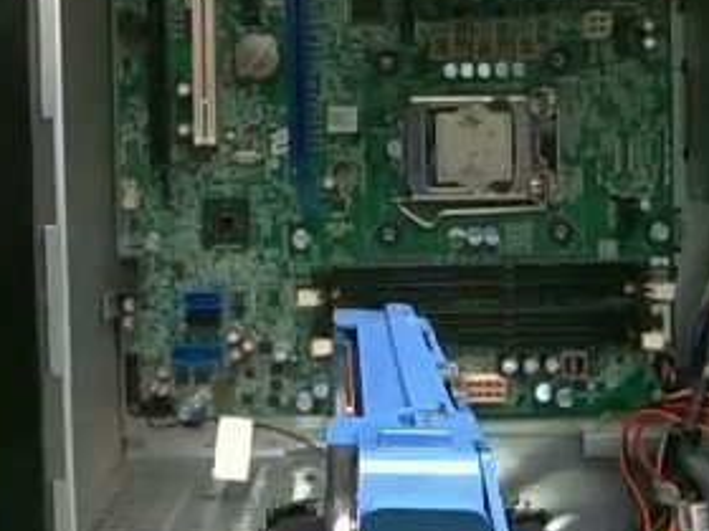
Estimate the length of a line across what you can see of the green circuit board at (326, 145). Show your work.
Physical span ≈ 24.4 cm
Edges: (117, 145), (672, 145)
Span in the image = 672 − 117 = 555 px
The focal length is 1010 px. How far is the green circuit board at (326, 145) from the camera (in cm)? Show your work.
Depth = focal length × physical span / span in the image = 1010 × 24.4 / 555 = 44.4 cm
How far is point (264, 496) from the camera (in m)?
0.40
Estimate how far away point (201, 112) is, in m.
0.43
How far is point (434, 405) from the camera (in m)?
0.20
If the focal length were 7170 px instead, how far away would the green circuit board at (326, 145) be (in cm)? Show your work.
Depth = focal length × physical span / span in the image = 7170 × 24.4 / 555 = 315.2 cm
